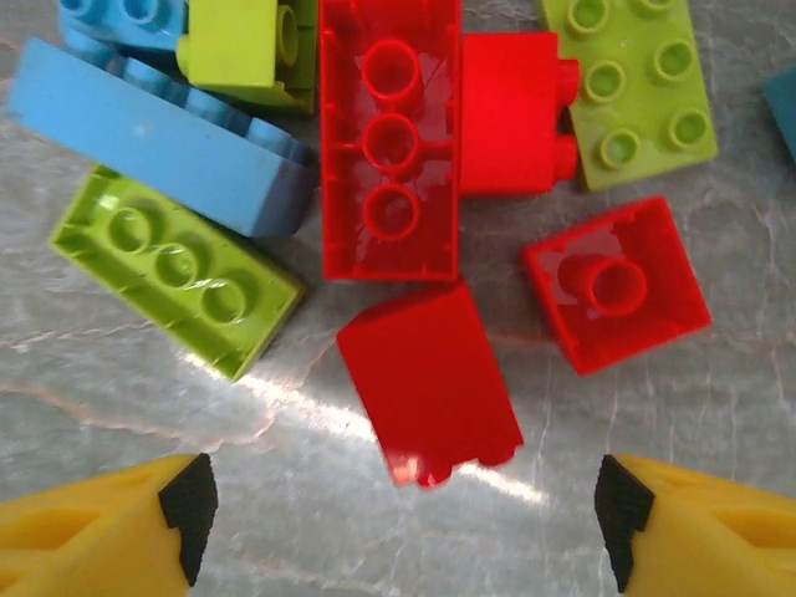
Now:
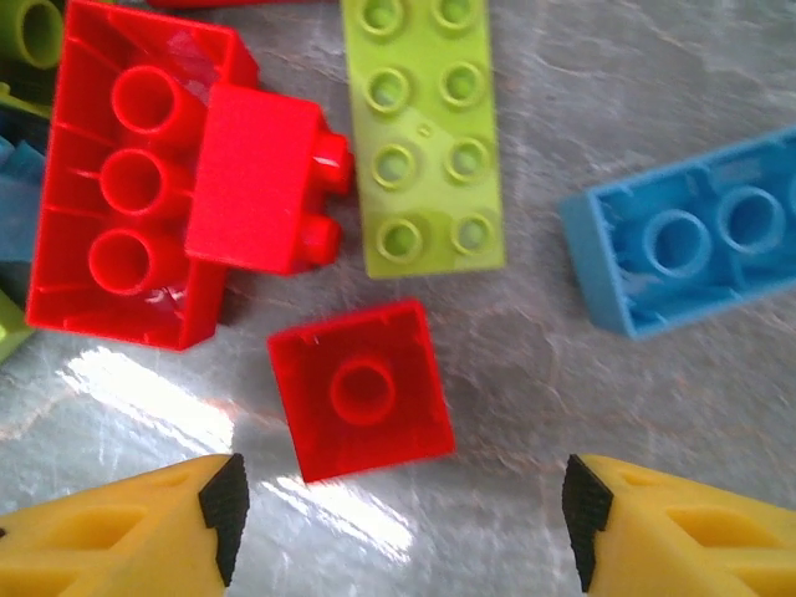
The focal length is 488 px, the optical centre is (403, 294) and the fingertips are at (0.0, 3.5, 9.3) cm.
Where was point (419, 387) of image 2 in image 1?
[670, 273]
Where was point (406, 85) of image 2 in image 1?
[605, 2]
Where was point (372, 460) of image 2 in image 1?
[634, 346]
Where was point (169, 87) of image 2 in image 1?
[408, 53]
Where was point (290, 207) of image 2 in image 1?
[547, 129]
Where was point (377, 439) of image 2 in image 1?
[634, 328]
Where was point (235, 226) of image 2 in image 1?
[501, 156]
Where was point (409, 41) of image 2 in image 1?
out of view
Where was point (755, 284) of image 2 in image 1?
out of view
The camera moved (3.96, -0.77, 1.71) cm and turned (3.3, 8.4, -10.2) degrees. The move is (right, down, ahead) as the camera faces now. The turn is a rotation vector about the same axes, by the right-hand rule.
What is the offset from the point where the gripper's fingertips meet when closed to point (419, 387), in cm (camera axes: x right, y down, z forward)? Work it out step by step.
Same point in image 1: (670, 273)
Lens distortion: small
With the camera's turn undone = (670, 273) rotated by (-3.3, -8.4, 10.2) degrees = (581, 340)
Shift in x = 581 - 419 = 162 px
Pixels from centre = 581 - 403 = 178 px
Depth = (focal length · move right - pixels from centre · move ahead) / shift = (488 · 3.96 - 178 · 1.71) / 162 = (1932.48 - 304.38) / 162 = 1628.1 / 162 = 10.0 cm
Right of the camera = (x - centre x) · depth / focal length = (419 - 403) · 10.0 / 488 = 0.3 cm
Down from the camera = (y - centre y) · depth / focal length = (387 - 294) · 10.0 / 488 = 1.9 cm
Offset = (right, down, depth) - fingertips = (0.3, 1.9, 10.0) - (0.0, 3.5, 9.3) = (0.3, -1.6, 0.7) cm
Would the fingertips close on that exact spot? maybe
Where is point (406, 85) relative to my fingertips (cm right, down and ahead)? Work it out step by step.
Same point in image 1: (605, 2)
Lens distortion: small
With the camera's turn undone = (605, 2) rotated by (-3.3, -8.4, 10.2) degrees = (563, 83)
Shift in x = 563 - 406 = 157 px
Pixels from centre = 563 - 403 = 160 px
Depth = (focal length · move right - pixels from centre · move ahead) / shift = (488 · 3.96 - 160 · 1.71) / 157 = (1932.48 - 273.6) / 157 = 1658.88 / 157 = 10.6 cm
Right of the camera = (x - centre x) · depth / focal length = (406 - 403) · 10.6 / 488 = 0.1 cm
Down from the camera = (y - centre y) · depth / focal length = (85 - 294) · 10.6 / 488 = -4.5 cm
Offset = (right, down, depth) - fingertips = (0.1, -4.5, 10.6) - (0.0, 3.5, 9.3) = (0.1, -8.0, 1.3) cm
Would the fingertips close on that exact spot? no
